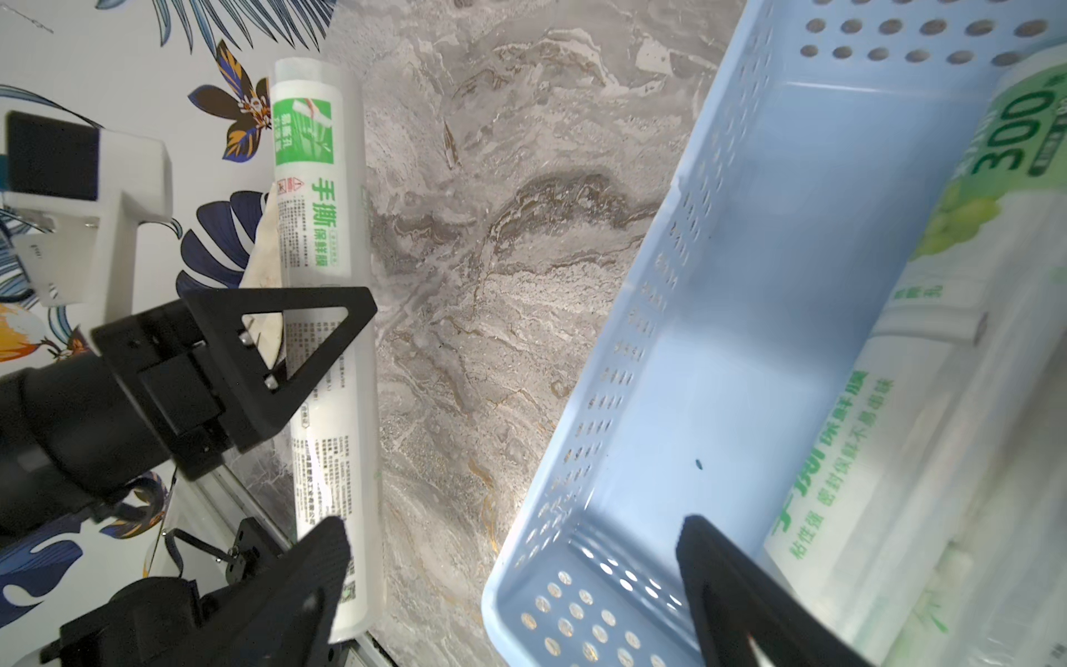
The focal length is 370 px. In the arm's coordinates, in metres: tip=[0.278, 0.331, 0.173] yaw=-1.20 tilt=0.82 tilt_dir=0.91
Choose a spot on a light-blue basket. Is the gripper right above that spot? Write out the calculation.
Light-blue basket: pixel (850, 93)
Where the gripper would land: (643, 467)
Error right in the image ~ 0.126 m
Error up in the image ~ 0.198 m
Image right, in the arm's axes = (cos(yaw), sin(yaw)) = (cos(-1.20), sin(-1.20)) = (0.362, -0.932)
Image up, in the arm's axes = (-sin(yaw), cos(yaw)) = (0.932, 0.362)
Move = error right * image right + error up * image up = 0.126 * (0.362, -0.932) + 0.198 * (0.932, 0.362) = (0.230, -0.046) m
Goal = tip + move = (0.278, 0.331) + (0.230, -0.046) = (0.508, 0.285) m
Length of the move = sqrt(0.230**2 + (-0.046)**2) = 0.235 m
Lined up (within 0.02 m)? 0.235 >= 0.02, so no
